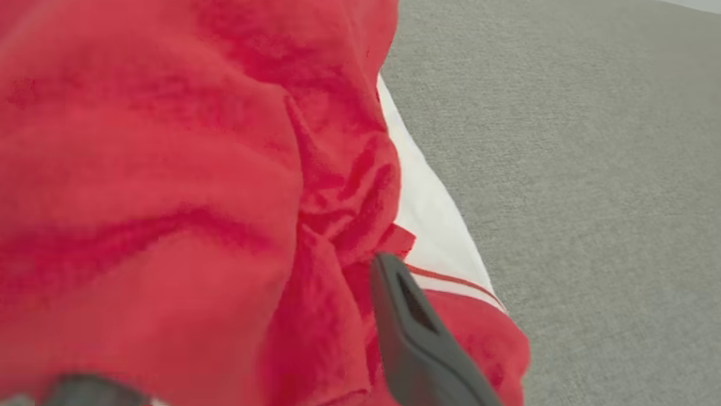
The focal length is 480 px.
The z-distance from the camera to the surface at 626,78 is 32.1cm.
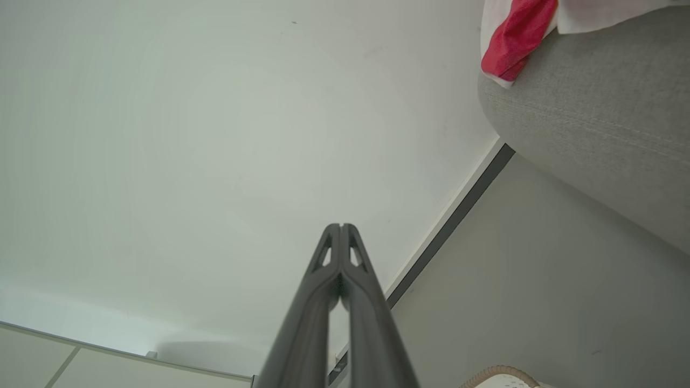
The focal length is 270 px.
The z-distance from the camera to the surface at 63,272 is 76.4cm.
